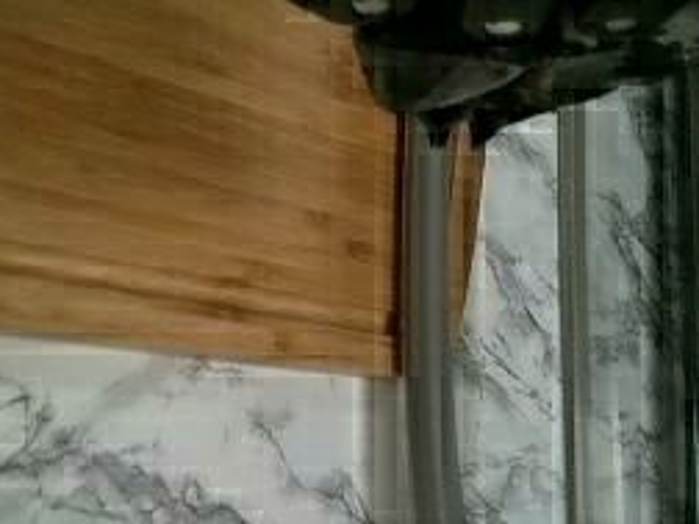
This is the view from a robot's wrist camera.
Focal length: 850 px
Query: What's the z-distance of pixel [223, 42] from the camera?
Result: It's 28.8 cm away.
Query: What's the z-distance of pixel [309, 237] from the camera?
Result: It's 29.8 cm away.
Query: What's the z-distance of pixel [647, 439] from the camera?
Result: It's 42.8 cm away.
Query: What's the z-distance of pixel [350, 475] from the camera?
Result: It's 31.6 cm away.
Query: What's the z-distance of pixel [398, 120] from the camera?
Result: It's 33.2 cm away.
